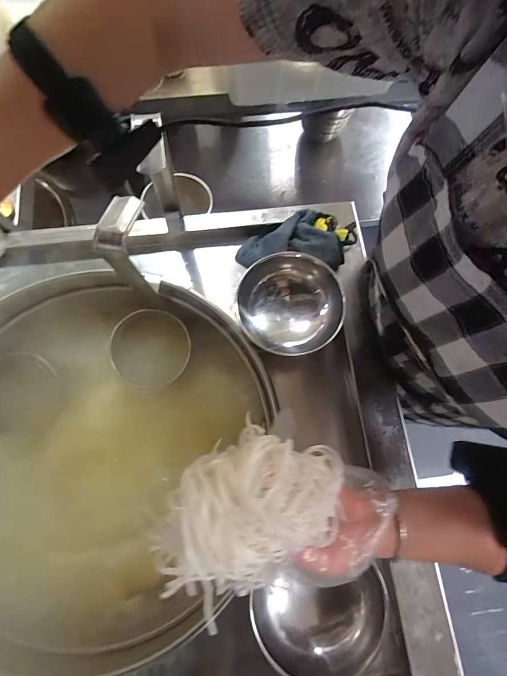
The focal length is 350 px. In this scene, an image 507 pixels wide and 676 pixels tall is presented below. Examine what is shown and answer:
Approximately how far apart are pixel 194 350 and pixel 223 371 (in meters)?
0.061

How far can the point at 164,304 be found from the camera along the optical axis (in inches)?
22.80

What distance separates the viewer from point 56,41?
23.0 centimetres

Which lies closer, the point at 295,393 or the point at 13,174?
the point at 13,174

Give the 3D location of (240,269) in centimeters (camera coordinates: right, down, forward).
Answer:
(-2.2, -11.5, 59.0)

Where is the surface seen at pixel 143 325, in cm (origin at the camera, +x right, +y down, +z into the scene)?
(-17.8, -2.1, 57.0)

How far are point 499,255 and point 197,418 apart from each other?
47.7cm

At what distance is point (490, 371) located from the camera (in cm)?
24.1

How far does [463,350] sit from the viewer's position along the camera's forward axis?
0.253 m

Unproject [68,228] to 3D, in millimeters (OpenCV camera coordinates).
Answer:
(-295, -175, 563)

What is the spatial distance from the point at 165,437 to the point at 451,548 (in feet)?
1.331

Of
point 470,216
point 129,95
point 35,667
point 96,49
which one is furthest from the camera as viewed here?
point 35,667

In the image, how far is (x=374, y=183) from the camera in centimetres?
138.1

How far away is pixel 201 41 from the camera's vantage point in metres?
0.244

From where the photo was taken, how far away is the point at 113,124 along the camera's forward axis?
277 millimetres

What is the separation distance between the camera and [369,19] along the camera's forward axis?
189 millimetres

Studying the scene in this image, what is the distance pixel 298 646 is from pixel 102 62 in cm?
60.0

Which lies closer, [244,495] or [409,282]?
[244,495]

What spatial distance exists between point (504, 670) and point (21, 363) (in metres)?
1.574

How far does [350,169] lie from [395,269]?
50.70 inches

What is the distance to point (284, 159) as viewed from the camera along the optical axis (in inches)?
54.59

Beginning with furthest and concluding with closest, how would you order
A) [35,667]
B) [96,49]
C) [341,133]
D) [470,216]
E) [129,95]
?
[341,133], [35,667], [129,95], [96,49], [470,216]
